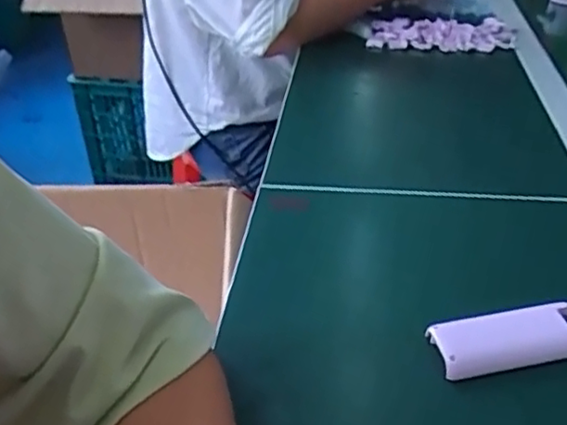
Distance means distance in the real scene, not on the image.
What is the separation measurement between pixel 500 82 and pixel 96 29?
1.204 m

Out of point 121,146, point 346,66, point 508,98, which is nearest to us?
point 508,98

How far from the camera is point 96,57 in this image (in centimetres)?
177.8

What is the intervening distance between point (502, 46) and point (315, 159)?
412mm

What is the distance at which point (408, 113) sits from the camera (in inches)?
40.63

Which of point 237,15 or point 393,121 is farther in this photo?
point 393,121

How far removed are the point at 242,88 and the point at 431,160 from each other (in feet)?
1.104

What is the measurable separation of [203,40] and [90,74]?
2.931 feet

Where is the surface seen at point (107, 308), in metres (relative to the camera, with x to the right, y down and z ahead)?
(-0.082, 0.045, 0.307)

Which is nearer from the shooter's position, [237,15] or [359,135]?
[237,15]

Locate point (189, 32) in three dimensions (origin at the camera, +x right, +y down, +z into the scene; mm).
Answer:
(-143, -277, 1033)

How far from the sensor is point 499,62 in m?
0.865

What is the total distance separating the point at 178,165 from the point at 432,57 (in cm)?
66.5

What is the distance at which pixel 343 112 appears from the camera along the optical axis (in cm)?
111.0

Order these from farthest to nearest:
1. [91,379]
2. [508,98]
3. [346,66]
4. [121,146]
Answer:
[121,146] → [346,66] → [508,98] → [91,379]

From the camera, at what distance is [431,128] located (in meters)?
1.034

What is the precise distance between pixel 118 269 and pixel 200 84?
78.0 cm

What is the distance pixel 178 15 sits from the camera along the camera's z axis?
1.025 meters

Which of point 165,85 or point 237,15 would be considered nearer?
point 237,15

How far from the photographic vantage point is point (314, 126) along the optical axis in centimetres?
117.1

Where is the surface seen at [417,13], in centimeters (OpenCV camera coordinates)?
(21.0, -31.2, 101.2)

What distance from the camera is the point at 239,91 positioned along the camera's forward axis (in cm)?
109.6

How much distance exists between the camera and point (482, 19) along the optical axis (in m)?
0.955
